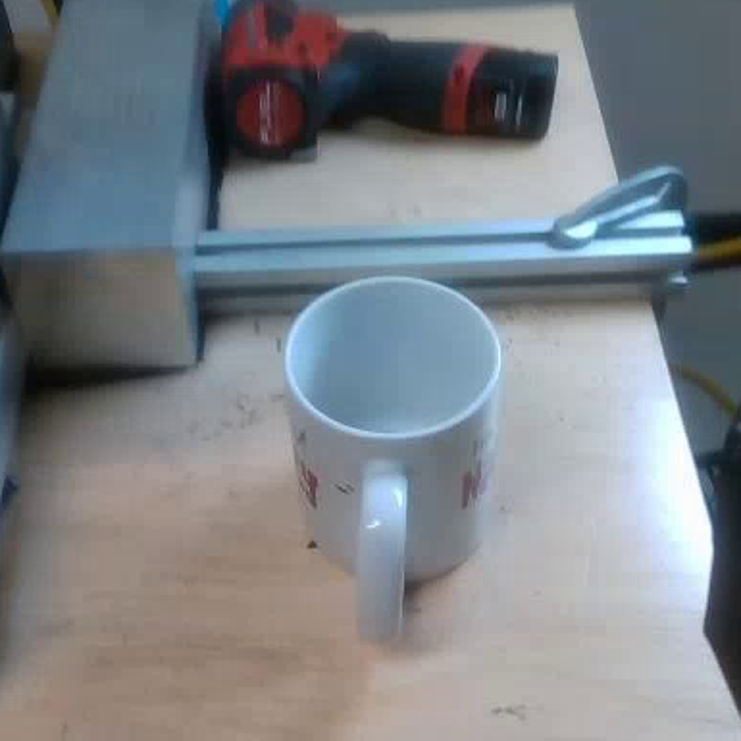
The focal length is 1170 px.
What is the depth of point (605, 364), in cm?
54.4
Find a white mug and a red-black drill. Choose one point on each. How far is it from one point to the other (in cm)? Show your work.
White mug: at (395, 360), depth ≈ 48.2 cm
Red-black drill: at (295, 76), depth ≈ 63.2 cm
Gap across the image ≈ 15.2 cm
Depth gap = 63.2 - 48.2 = 15.0 cm
Total distance = √(gap across the image² + depth gap²) = √(15.2² + 15.0²) = 21.4 cm
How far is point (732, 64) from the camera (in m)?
1.36
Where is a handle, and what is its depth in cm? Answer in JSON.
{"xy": [385, 489], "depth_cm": 40.7}
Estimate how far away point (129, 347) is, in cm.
54.6
